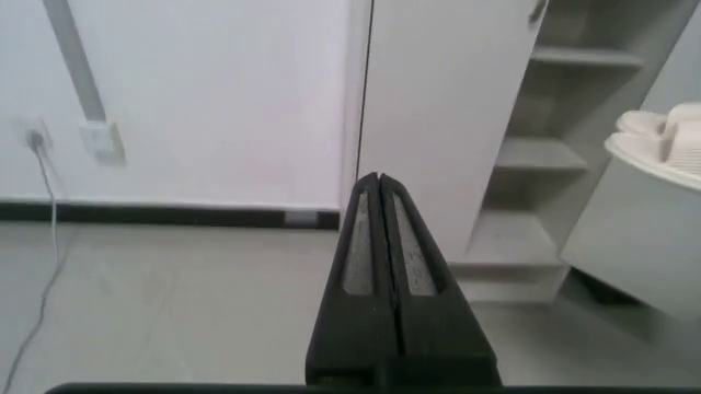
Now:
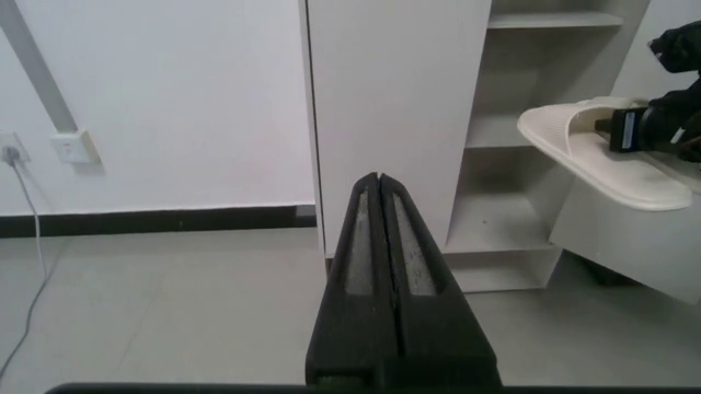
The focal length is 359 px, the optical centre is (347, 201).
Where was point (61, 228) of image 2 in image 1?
[75, 215]
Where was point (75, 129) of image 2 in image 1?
[104, 120]
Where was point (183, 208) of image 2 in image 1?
[202, 204]
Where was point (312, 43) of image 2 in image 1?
[372, 58]
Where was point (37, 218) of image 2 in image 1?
[55, 203]
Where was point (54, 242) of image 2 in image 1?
[66, 229]
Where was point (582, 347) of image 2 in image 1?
[583, 360]
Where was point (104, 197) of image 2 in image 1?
[123, 188]
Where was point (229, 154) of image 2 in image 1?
[255, 155]
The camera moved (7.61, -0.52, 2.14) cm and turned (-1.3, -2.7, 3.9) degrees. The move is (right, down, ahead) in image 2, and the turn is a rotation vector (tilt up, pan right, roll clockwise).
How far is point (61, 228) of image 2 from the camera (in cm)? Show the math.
Match in image 1: (75, 215)
Lens distortion: small
With the camera's turn undone = (75, 215) rotated by (1.3, 2.7, -3.9) degrees = (102, 224)
Shift in x = 102 - 61 = 41 px
Pixels from centre = 102 - 347 = -245 px
Depth = (focal length * move right - pixels from centre * move ahead) / shift = (359 * 7.61 - (-245) * 2.14) / 41 = (2731.99 - (-524.3)) / 41 = 3256.29 / 41 = 79.4 cm
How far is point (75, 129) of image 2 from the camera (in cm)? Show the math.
Match in image 1: (104, 120)
Lens distortion: small
With the camera's turn undone = (104, 120) rotated by (1.3, 2.7, -3.9) degrees = (122, 130)
Shift in x = 122 - 75 = 47 px
Pixels from centre = 122 - 347 = -225 px
Depth = (focal length * move right - pixels from centre * move ahead) / shift = (359 * 7.61 - (-225) * 2.14) / 47 = (2731.99 - (-481.5)) / 47 = 3213.49 / 47 = 68.4 cm
